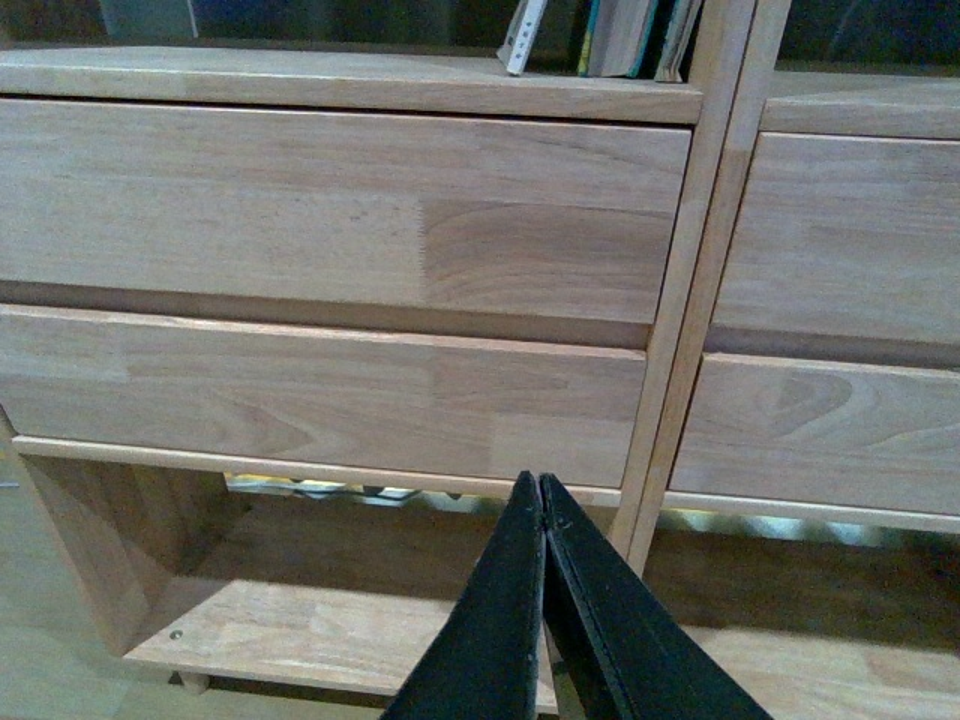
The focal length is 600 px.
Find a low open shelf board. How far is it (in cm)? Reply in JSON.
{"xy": [302, 632], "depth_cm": 75.7}
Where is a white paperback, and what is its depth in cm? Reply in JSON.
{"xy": [524, 36], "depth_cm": 36.5}
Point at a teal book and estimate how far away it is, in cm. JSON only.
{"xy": [629, 36], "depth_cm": 37.3}
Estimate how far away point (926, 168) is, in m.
0.347
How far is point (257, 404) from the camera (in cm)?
48.7
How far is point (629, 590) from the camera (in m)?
0.071
